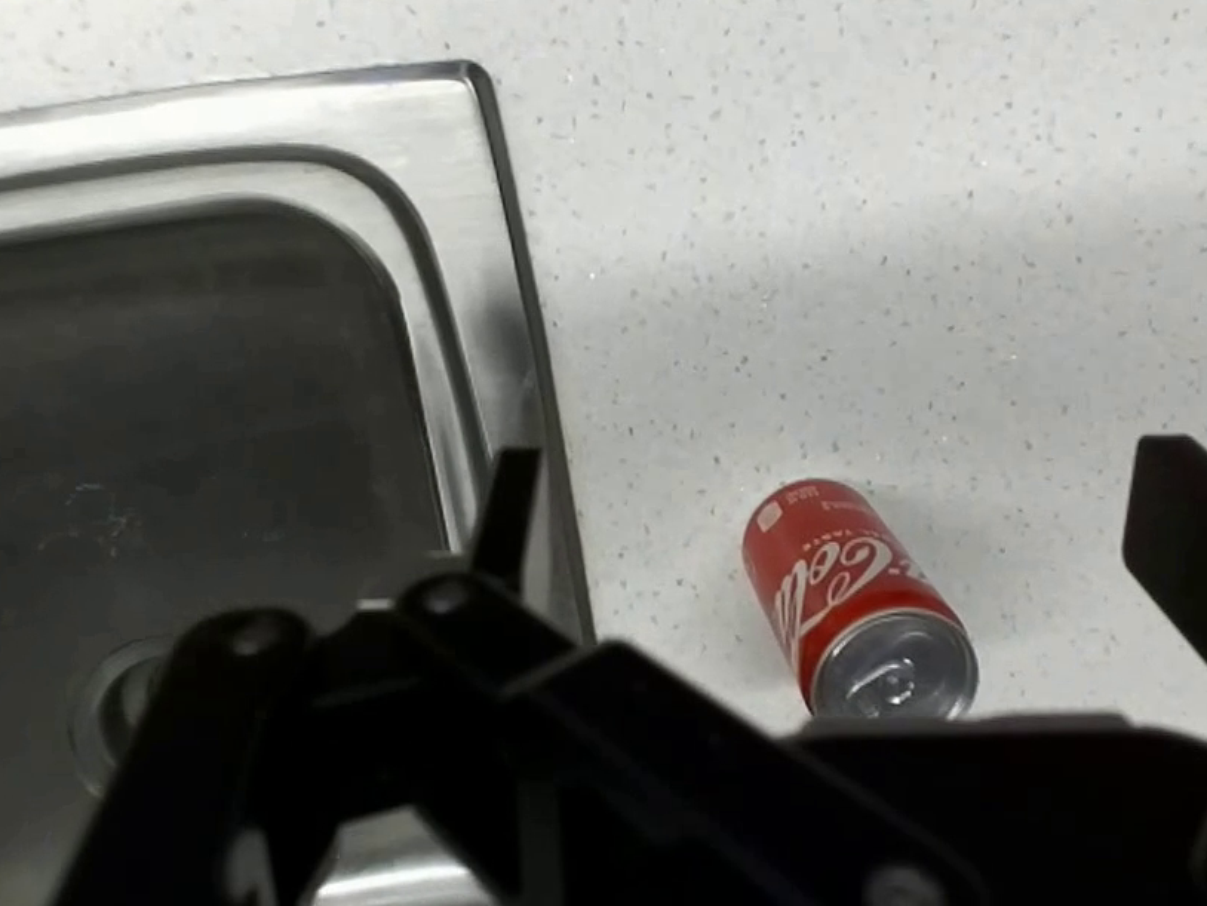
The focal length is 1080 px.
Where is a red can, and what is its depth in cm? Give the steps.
Position in the image: (848, 580)
Opposite edges: (777, 642), (924, 576)
Apparent size = √((924 - 777)² + (642 - 576)²) = 161 px
Real size ≈ 5.3 cm
Distance from the camera = focal length × real size / apparent size = 1080 × 5.3 / 161 = 35.6 cm
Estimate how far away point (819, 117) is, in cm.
39.2
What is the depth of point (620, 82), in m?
0.381
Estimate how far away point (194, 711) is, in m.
0.095
